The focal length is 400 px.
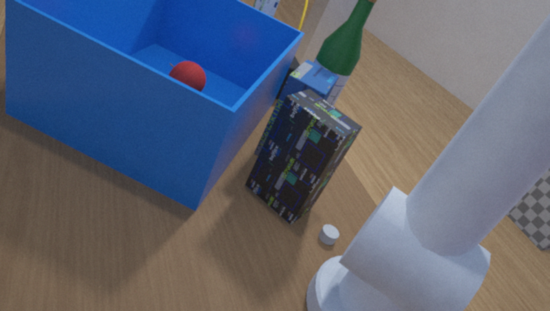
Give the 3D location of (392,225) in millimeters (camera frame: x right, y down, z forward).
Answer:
(120, 72, 405)

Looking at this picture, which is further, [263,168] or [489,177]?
[263,168]

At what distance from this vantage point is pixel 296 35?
79.1 cm

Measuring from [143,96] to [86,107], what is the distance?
9.1 cm

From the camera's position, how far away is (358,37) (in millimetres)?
721

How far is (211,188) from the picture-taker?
0.590 metres

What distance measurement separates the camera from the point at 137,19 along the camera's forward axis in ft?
2.493

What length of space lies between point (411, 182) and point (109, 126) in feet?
6.461

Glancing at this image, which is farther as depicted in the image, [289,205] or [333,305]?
[289,205]

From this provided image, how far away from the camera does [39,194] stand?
18.77 inches

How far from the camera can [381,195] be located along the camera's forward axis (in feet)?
6.544

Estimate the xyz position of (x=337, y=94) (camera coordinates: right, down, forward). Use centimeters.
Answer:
(12.3, -11.9, 78.0)

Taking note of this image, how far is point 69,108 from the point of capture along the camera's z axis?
520 mm

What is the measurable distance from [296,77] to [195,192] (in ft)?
0.780

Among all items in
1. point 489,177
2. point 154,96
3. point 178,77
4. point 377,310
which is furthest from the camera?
point 178,77

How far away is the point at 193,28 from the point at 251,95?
396 mm

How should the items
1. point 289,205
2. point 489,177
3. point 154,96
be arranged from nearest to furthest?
point 489,177
point 154,96
point 289,205

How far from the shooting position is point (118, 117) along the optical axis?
0.506 m

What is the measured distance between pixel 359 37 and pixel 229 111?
0.373 m

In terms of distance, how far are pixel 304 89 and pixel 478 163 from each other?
12.35 inches

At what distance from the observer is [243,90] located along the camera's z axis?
2.861ft

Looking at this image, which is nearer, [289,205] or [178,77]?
[289,205]

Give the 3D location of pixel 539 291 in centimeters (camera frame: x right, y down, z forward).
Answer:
(124.6, 64.4, 187.3)
